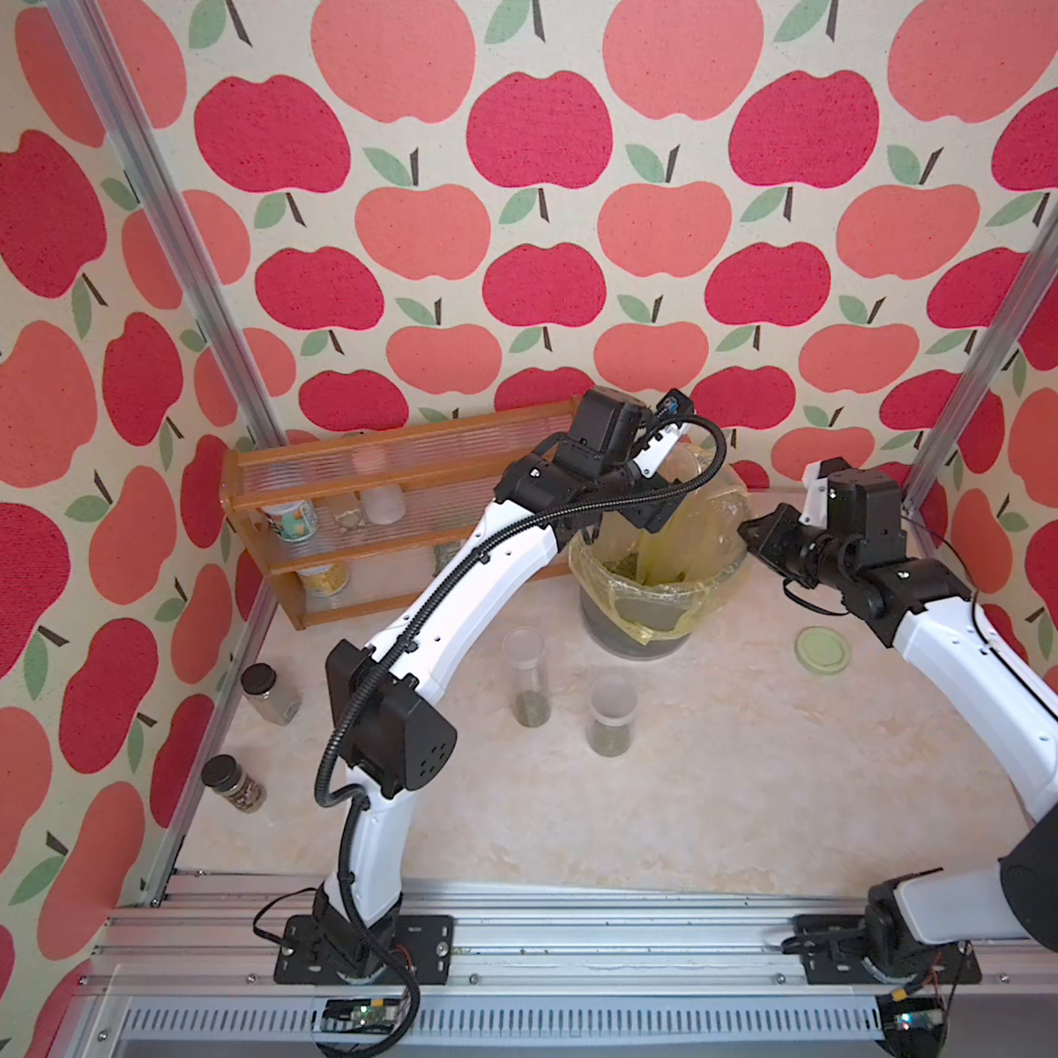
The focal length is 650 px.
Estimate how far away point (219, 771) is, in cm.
79.0
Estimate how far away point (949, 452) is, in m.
1.15
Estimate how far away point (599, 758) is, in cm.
90.7
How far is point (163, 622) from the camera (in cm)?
86.6
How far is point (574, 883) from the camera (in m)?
0.81
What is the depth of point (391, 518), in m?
0.98
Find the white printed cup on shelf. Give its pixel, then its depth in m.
(293, 522), 0.930 m
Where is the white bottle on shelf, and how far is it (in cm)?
(386, 504), 96.8 cm
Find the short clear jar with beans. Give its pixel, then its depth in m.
(616, 697), 0.833 m
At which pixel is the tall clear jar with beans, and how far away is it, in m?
(533, 702), 0.932 m
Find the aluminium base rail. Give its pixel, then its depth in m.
(603, 977), 0.742 m
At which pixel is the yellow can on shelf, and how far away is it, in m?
(328, 580), 1.039 m
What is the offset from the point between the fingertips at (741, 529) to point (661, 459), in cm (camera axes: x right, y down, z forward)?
-11.9, -7.2, -12.2
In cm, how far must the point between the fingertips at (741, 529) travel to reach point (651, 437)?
21.4
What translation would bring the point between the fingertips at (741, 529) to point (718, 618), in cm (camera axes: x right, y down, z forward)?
2.3, 13.7, 22.8
